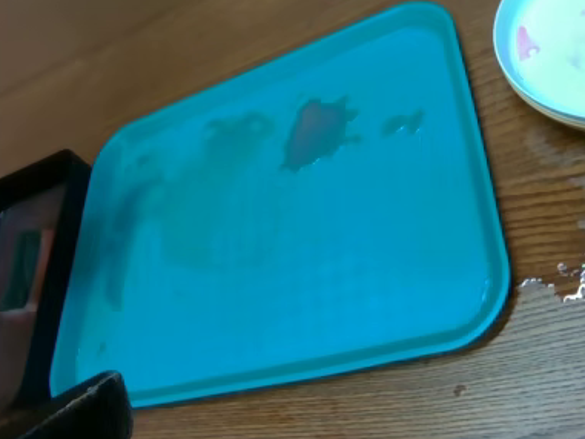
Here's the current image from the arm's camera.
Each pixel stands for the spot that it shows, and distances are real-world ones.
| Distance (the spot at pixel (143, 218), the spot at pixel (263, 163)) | 14cm. |
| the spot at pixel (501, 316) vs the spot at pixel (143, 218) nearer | The spot at pixel (501, 316). |
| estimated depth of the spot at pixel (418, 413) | 29cm. |
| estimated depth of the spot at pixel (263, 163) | 46cm. |
